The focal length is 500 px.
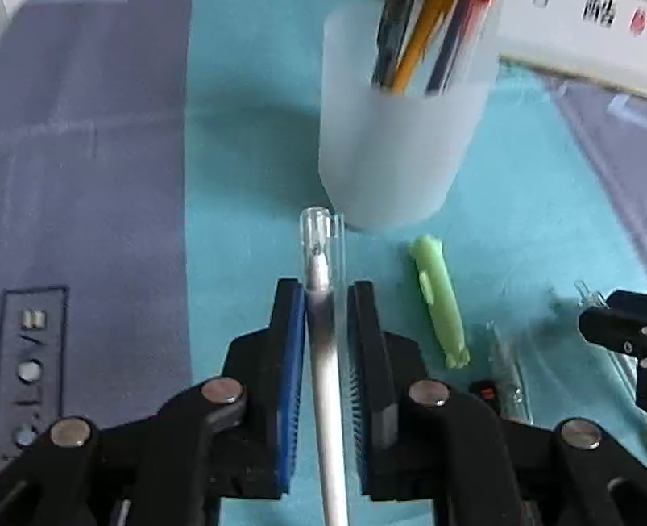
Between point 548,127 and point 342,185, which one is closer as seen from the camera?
point 342,185

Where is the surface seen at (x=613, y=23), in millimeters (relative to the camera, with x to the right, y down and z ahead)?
(224, -172, 297)

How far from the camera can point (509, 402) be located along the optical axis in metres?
0.20

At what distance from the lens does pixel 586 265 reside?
25.0 cm

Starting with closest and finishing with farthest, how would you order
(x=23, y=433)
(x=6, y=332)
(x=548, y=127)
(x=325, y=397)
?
(x=325, y=397)
(x=23, y=433)
(x=6, y=332)
(x=548, y=127)

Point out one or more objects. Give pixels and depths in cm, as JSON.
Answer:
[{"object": "cloth", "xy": [103, 144], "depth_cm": 27.0}, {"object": "white pen", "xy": [329, 419], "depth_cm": 12.8}, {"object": "frosted cup", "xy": [397, 136], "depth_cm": 19.2}]

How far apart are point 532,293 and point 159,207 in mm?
200

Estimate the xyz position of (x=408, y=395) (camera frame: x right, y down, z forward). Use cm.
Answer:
(1.4, 2.3, 8.3)

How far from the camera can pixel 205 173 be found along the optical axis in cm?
26.5

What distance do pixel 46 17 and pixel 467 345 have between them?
0.40 m

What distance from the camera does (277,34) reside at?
33.2cm

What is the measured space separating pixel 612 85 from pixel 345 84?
0.27 meters

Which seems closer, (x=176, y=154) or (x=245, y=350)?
(x=245, y=350)

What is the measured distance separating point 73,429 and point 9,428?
0.16 meters

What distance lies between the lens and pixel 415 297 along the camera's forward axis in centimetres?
23.7

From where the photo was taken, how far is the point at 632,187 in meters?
0.28

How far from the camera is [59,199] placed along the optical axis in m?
0.25

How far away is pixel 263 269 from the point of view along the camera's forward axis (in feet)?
0.79
